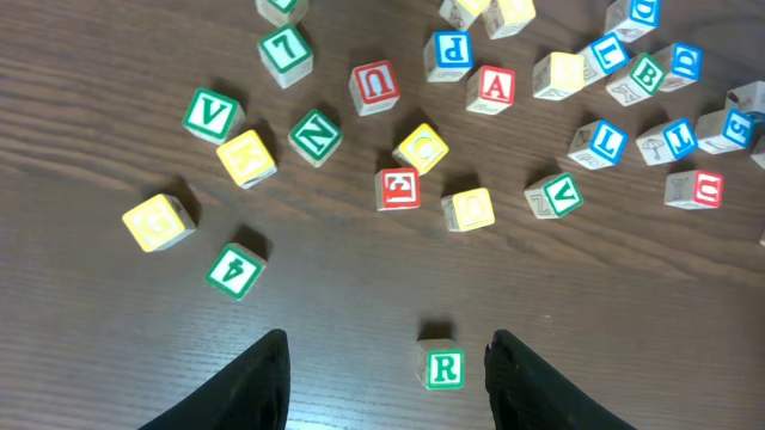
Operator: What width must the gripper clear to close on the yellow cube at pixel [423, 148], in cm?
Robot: roughly 3.3 centimetres
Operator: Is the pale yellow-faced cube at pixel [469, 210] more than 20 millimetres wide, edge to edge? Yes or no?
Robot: yes
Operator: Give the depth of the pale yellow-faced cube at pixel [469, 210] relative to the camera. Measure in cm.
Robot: roughly 30.7 centimetres
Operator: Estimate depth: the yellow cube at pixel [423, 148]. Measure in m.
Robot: roughly 0.301 metres
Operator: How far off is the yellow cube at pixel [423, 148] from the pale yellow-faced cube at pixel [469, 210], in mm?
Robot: roughly 60 millimetres
